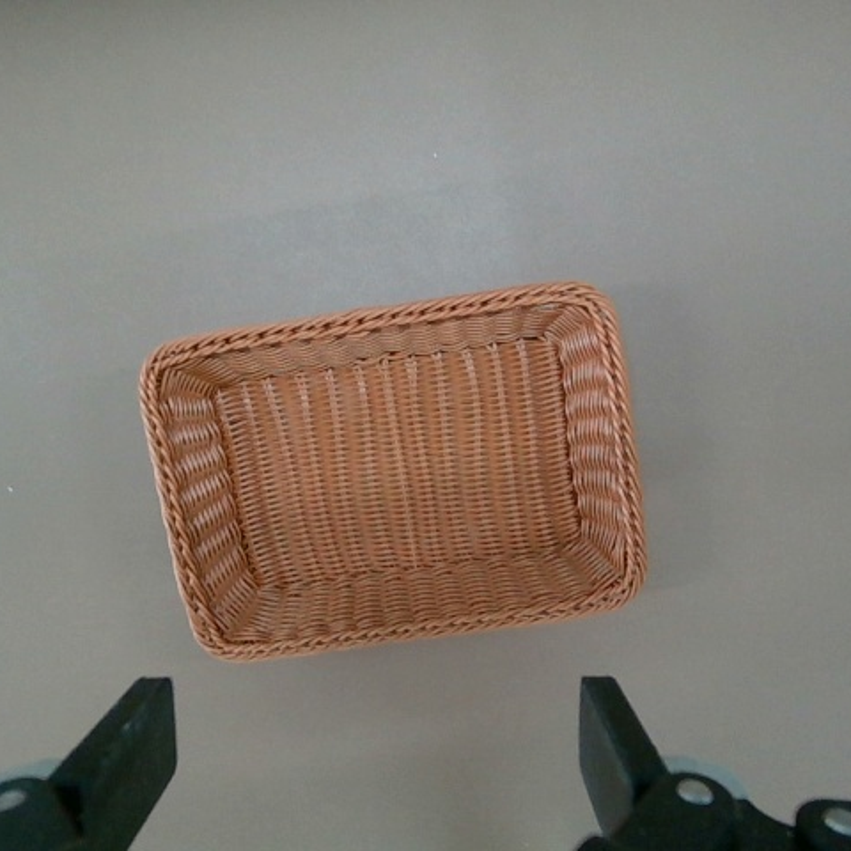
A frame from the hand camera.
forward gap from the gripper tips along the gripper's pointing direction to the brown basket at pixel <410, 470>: 39 centimetres
